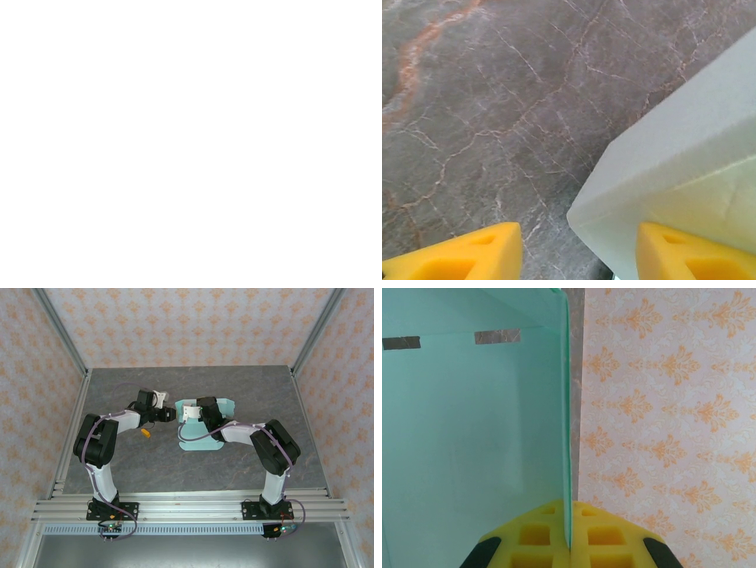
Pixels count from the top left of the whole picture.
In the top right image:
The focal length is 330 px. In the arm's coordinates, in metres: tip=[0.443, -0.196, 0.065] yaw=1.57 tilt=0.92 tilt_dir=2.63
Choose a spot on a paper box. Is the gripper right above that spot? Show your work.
Paper box: at (714, 164)
Where the gripper would land: (513, 232)
Gap right in the image ≈ 0.006 m
Gap up in the image ≈ 0.014 m
Image right, in the arm's axes = (cos(yaw), sin(yaw)) = (cos(1.57), sin(1.57)) = (0.001, 1.000)
Image up, in the arm's axes = (-sin(yaw), cos(yaw)) = (-1.000, 0.001)
Move = gap right × image right + gap up × image up = 0.006 × (0.001, 1.000) + 0.014 × (-1.000, 0.001) = (-0.014, 0.006) m
Goal = tip + move = (0.443, -0.196) + (-0.014, 0.006) = (0.429, -0.190) m
Length of the move = √((-0.014)² + 0.006²) = 0.015 m
Lined up (within 0.02 m)? 0.015 < 0.02, so yes
